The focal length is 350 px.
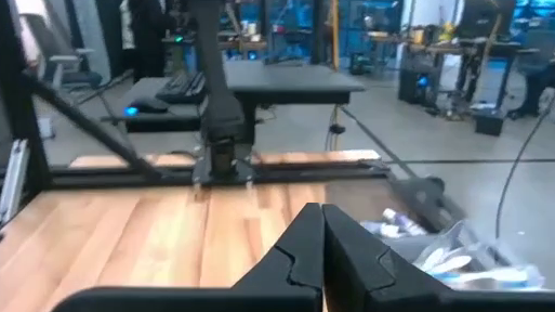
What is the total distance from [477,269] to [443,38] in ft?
16.558

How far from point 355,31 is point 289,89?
4707mm

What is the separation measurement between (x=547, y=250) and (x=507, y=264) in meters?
2.015

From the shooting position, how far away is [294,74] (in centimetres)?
124.8

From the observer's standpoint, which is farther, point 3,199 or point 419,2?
point 419,2

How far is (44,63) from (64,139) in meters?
0.785

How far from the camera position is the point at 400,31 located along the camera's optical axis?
201.33 inches

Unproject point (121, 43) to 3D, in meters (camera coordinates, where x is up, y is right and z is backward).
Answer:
(1.578, -2.188, -5.007)

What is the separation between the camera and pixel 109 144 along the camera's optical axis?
699 millimetres

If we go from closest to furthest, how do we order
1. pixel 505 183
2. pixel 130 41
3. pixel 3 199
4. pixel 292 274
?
pixel 292 274
pixel 3 199
pixel 505 183
pixel 130 41

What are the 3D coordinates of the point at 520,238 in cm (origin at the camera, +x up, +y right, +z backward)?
(-50.3, 148.1, -204.4)

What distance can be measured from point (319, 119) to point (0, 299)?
3990 millimetres

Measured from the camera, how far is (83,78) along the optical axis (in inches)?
142.17

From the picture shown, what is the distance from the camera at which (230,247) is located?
55.6 cm

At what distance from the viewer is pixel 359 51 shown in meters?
5.407

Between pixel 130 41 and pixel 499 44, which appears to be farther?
pixel 130 41

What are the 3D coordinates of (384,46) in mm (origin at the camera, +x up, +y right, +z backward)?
(1747, 1709, -5493)

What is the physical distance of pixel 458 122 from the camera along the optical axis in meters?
4.294

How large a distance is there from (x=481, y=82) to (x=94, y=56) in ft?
16.973

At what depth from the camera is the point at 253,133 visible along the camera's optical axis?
3.641ft

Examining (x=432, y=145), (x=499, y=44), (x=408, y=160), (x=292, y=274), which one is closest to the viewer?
(x=292, y=274)

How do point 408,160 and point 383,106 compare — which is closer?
point 408,160

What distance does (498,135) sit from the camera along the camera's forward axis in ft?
12.694
